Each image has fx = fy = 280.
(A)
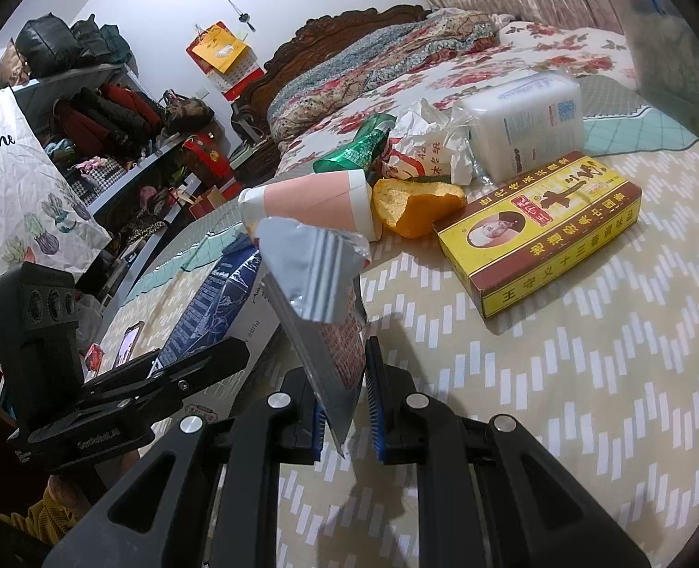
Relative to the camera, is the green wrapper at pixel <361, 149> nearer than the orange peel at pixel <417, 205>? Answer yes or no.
no
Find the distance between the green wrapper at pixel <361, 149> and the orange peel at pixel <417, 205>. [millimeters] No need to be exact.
Roughly 97 millimetres.
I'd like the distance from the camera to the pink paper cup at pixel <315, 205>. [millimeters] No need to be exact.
Around 176 millimetres.
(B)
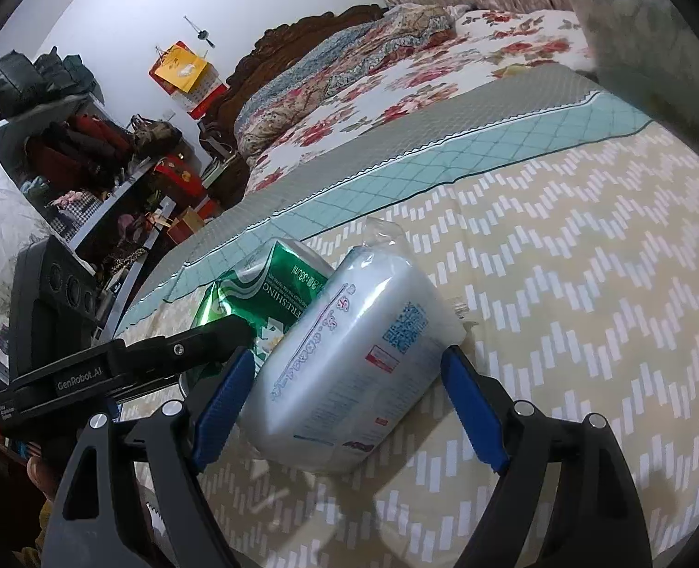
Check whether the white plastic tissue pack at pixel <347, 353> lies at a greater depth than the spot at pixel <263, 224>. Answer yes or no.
no
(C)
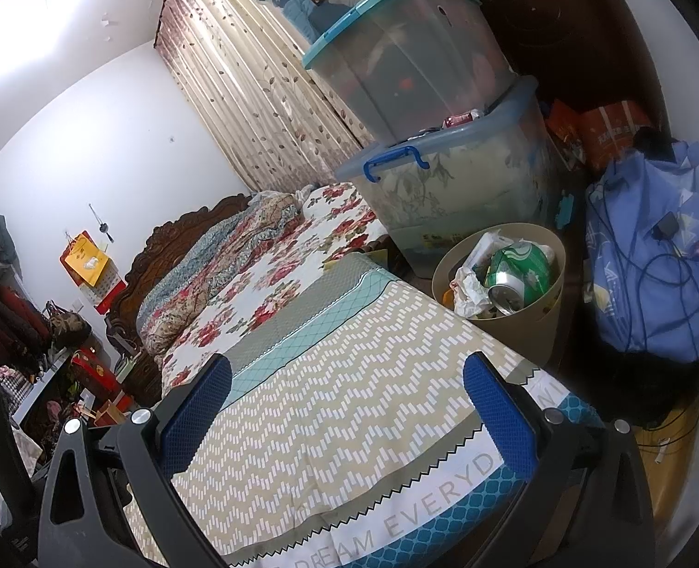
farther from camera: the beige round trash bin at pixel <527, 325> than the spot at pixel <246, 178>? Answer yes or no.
no
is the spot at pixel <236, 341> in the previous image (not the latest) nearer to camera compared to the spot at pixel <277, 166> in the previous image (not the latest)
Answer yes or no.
yes
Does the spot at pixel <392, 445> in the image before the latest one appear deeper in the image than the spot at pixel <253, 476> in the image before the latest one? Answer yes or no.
no
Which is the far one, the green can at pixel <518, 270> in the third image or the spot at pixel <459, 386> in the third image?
The green can at pixel <518, 270> in the third image sits farther back.
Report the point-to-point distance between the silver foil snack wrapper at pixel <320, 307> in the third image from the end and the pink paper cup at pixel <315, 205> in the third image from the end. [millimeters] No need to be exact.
131 millimetres or so.
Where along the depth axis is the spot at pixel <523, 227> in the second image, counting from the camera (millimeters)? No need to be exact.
Roughly 150 millimetres from the viewpoint.
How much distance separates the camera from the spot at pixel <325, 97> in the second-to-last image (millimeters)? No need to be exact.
1131 millimetres, roughly.
